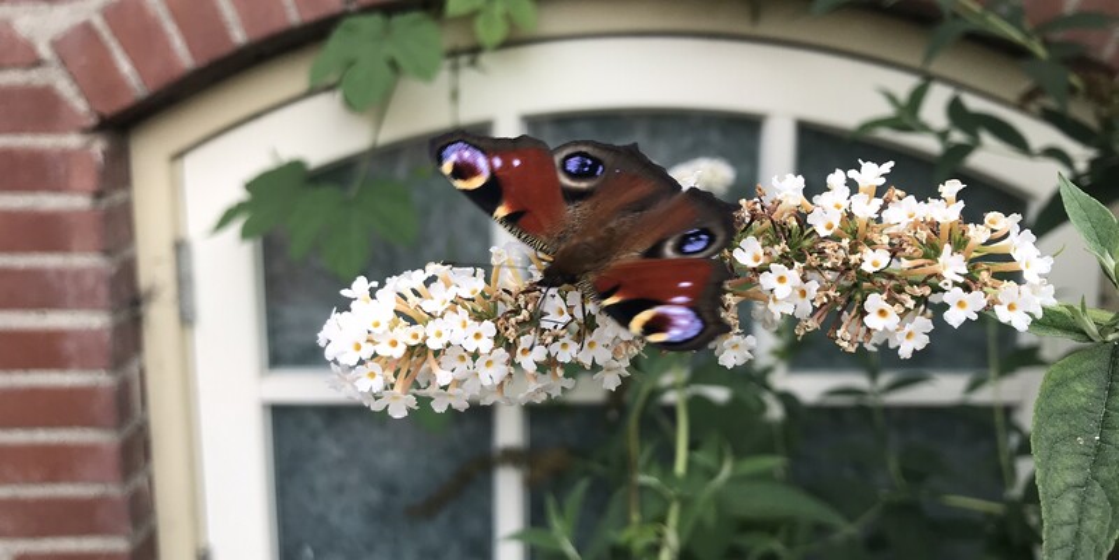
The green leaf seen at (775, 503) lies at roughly 38.5 cm from the camera.
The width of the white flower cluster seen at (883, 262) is 3.4 cm.
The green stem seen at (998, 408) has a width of 0.3 cm.
